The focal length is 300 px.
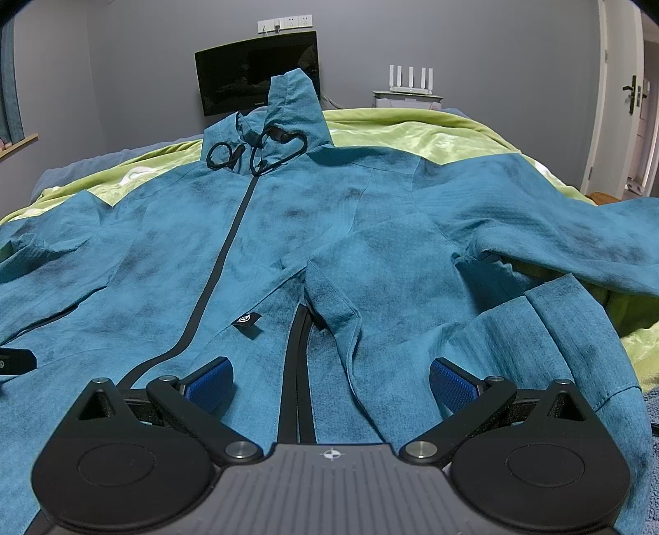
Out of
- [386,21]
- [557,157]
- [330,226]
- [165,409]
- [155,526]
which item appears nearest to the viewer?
[155,526]

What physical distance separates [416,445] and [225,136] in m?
0.71

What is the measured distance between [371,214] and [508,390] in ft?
1.12

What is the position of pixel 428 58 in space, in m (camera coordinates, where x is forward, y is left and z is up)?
(1.498, -0.612, 1.430)

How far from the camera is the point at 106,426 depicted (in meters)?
0.06

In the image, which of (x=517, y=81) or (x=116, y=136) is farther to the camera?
(x=116, y=136)

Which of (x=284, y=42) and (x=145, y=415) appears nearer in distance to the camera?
(x=145, y=415)

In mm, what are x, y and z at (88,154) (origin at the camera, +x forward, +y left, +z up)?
(1766, 1924, 1063)

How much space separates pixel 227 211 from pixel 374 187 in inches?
9.16

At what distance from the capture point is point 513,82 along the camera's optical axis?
1470mm

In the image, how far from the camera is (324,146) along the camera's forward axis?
1.797 ft

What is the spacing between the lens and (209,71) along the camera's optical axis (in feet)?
5.07

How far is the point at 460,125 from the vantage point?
734 mm

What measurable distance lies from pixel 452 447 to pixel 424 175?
0.50 meters

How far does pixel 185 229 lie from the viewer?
43.3cm

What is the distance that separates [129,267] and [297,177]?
31.5 cm

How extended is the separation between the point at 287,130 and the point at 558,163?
2.24 meters

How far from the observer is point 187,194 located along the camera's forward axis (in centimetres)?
50.3

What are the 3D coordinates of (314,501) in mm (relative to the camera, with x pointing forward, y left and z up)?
(44, 3, -36)

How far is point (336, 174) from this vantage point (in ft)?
1.68

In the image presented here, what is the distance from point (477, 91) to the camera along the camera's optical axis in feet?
5.15

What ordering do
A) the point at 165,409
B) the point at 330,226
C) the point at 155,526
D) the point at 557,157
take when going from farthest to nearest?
1. the point at 557,157
2. the point at 330,226
3. the point at 165,409
4. the point at 155,526

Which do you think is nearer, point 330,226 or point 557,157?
point 330,226
